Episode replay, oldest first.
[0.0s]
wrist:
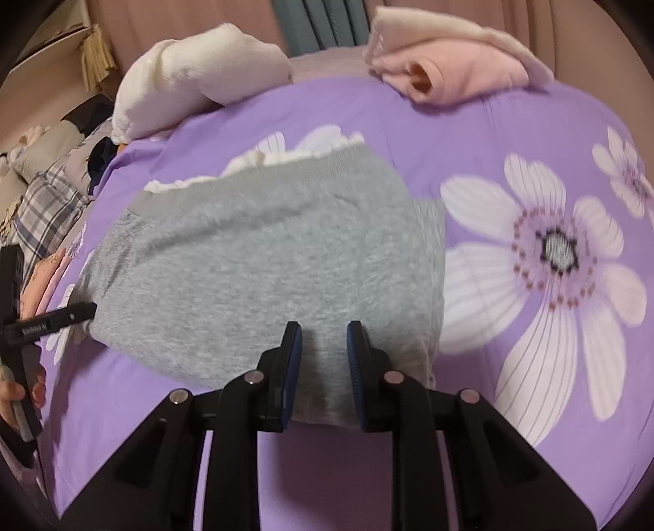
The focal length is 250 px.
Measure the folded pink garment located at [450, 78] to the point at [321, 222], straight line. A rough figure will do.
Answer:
0.23 meters
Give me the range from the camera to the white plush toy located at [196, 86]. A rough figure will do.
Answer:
0.29 meters
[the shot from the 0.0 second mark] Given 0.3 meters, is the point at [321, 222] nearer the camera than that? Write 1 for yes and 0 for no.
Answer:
1
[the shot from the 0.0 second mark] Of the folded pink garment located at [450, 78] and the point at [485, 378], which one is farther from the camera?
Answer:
the folded pink garment located at [450, 78]
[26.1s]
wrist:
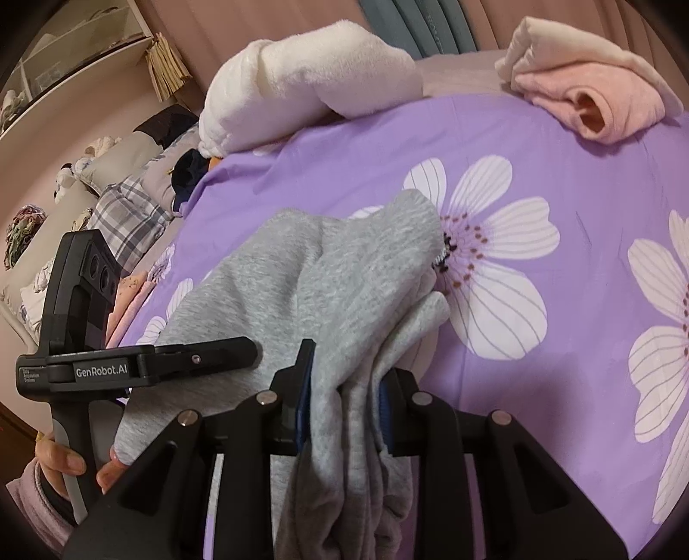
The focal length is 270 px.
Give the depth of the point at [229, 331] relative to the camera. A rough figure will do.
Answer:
0.15 meters
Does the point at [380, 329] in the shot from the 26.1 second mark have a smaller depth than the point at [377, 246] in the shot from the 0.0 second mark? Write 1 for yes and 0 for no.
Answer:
1
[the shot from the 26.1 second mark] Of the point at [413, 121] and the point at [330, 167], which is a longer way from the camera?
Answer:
the point at [330, 167]
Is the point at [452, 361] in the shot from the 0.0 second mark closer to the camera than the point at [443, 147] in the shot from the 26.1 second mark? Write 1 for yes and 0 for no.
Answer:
1
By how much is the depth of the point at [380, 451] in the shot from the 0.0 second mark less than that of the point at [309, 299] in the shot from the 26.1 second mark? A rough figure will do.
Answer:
0.05 meters
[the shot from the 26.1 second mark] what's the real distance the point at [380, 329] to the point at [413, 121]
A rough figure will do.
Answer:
0.31 meters
